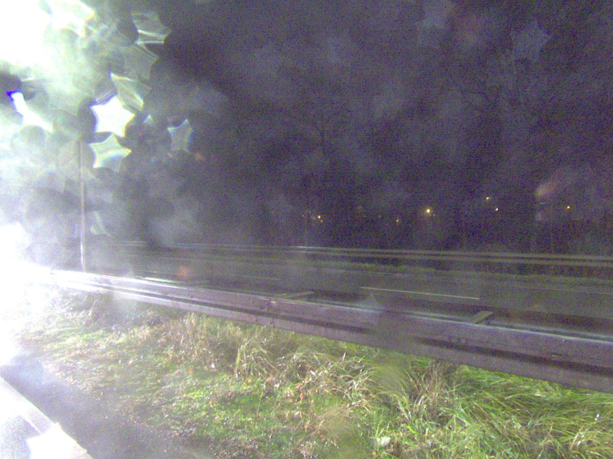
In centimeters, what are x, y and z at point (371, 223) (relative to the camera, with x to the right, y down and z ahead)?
(461, -43, 3203)

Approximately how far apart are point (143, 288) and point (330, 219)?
4357cm

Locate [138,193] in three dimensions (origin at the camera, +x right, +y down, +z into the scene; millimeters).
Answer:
(-13138, -2776, 35650)

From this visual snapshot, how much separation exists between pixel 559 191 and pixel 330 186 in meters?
31.4

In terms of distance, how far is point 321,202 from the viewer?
4709cm

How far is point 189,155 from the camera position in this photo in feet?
161

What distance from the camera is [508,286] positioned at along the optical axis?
1255 centimetres

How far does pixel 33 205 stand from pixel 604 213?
5317 cm

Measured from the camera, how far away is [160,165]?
64900 millimetres

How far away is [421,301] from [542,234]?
1245 cm

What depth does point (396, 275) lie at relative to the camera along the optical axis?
15045 millimetres

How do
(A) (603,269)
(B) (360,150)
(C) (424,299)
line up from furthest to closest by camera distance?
(B) (360,150) > (A) (603,269) > (C) (424,299)

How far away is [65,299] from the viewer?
26.5 feet

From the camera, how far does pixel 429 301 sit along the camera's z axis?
871cm

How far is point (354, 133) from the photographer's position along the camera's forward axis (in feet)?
119

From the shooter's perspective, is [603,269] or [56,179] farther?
[56,179]

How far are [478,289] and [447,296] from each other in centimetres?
232

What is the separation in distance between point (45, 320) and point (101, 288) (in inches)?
74.7

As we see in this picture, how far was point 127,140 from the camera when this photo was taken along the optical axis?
74106mm

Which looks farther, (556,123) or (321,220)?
(321,220)

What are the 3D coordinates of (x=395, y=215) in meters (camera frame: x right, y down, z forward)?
(7.33, -1.14, 37.03)

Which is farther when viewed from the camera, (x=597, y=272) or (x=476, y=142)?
(x=476, y=142)

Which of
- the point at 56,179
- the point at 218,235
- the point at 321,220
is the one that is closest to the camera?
the point at 218,235
